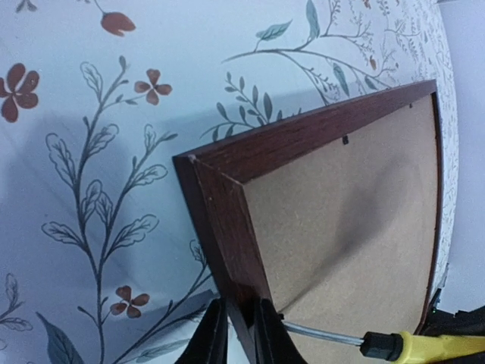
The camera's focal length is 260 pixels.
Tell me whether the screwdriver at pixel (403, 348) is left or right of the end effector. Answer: Right.
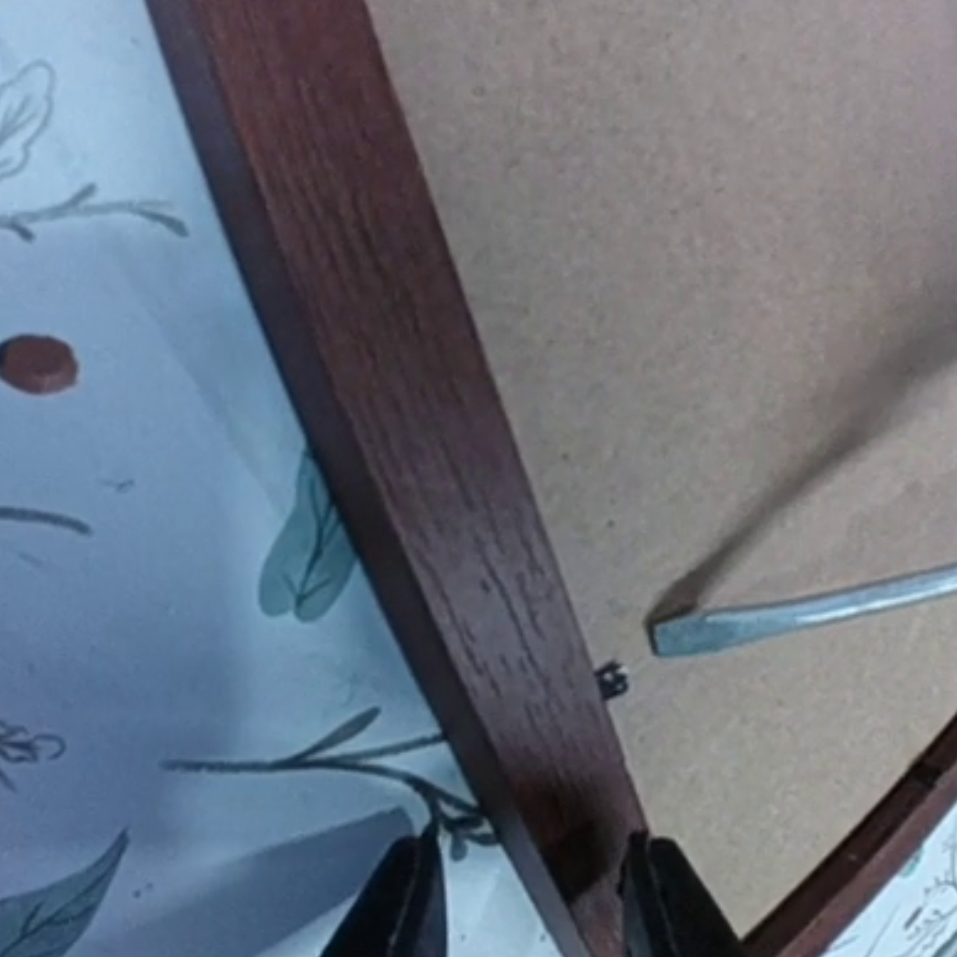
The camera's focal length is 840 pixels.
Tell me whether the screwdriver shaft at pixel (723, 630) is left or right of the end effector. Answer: Right.
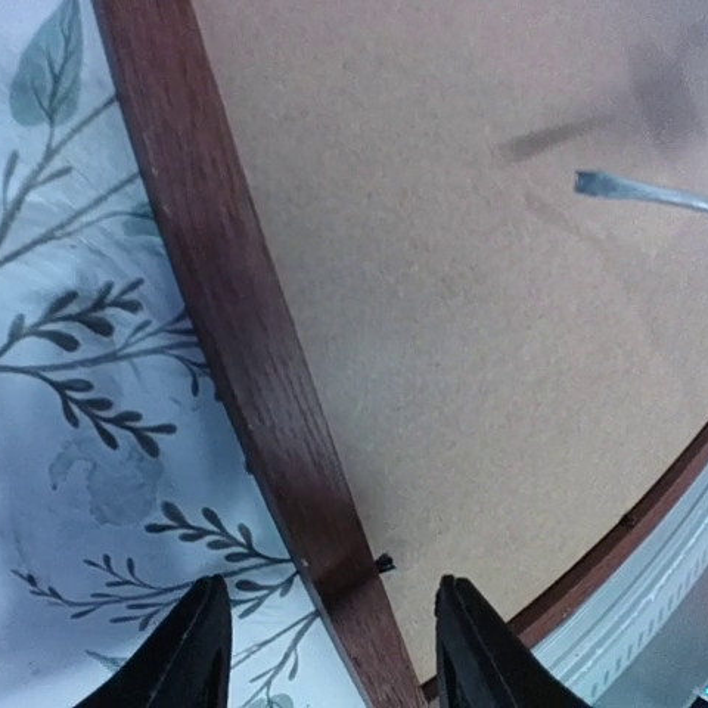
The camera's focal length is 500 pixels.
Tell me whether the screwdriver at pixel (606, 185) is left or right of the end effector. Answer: Right.
